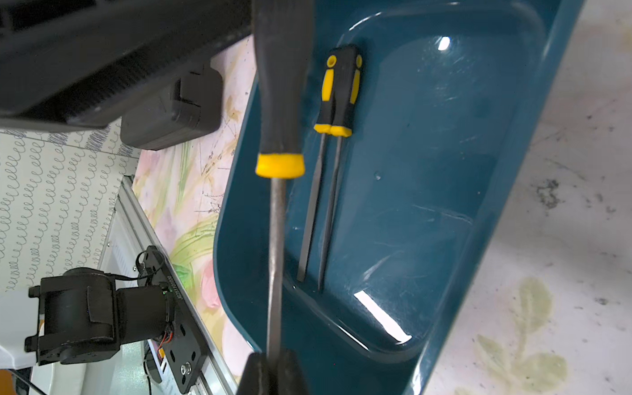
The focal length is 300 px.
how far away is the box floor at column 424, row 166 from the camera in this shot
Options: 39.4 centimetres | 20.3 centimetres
20.3 centimetres
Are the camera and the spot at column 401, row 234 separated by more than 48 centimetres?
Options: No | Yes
No
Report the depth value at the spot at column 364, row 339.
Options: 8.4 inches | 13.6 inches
8.4 inches
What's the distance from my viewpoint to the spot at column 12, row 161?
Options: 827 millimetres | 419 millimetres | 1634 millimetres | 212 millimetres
419 millimetres
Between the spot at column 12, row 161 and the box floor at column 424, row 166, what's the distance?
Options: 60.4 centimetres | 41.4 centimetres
60.4 centimetres
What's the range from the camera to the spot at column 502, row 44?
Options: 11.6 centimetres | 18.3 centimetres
18.3 centimetres
